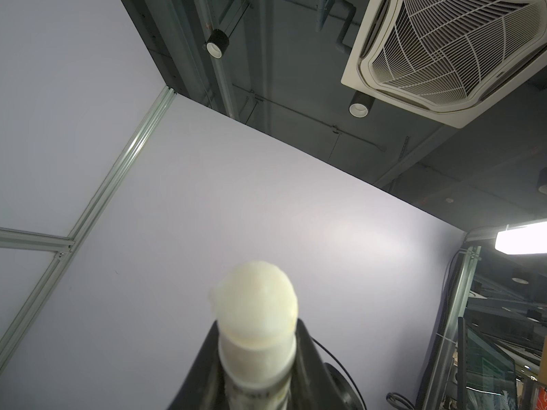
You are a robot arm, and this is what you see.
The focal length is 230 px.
Q: What distance is point (2, 33) from the camera at? Round it.
A: around 14 inches
Q: Tell me which of point (31, 169) and point (482, 242) is more distant from the lens.
A: point (482, 242)
Q: I need the actual distance from point (48, 95) to point (40, 37), not the on-screen one. Round it.
A: around 4 inches
Q: From the camera, how far is point (48, 95)? Round it.
A: around 18 inches
